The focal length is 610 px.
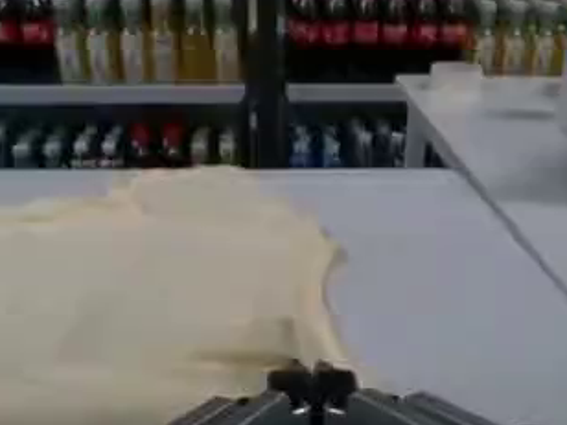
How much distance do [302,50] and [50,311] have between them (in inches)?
44.42

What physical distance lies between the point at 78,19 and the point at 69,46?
68 millimetres

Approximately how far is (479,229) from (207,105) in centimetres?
119.0

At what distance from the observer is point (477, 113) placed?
41.87 inches

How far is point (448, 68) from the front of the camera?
47.83 inches

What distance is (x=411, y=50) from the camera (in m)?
1.503

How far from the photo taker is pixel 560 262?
1.843 feet

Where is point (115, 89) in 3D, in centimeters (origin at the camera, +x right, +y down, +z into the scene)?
(-39.2, -28.5, 145.1)

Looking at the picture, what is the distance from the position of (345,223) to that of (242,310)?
19.5 cm

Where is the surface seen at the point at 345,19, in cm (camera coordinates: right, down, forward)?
(14.6, -45.3, 146.8)

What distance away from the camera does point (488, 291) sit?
0.514 meters

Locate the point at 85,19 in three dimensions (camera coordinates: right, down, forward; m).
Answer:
(-0.459, -0.446, 1.453)

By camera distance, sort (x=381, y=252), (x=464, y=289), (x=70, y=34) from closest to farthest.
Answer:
(x=464, y=289)
(x=381, y=252)
(x=70, y=34)

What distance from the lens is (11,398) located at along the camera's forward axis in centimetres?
36.8

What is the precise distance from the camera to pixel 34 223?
619mm

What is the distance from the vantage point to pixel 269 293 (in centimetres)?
50.0

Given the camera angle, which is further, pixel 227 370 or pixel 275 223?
pixel 275 223

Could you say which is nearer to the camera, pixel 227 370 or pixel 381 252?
pixel 227 370

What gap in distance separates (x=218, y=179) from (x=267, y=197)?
0.080 meters

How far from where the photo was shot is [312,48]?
1482 mm

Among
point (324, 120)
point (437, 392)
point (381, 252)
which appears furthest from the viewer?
point (324, 120)

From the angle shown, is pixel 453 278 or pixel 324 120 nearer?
pixel 453 278

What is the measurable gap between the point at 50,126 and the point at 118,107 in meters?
0.193
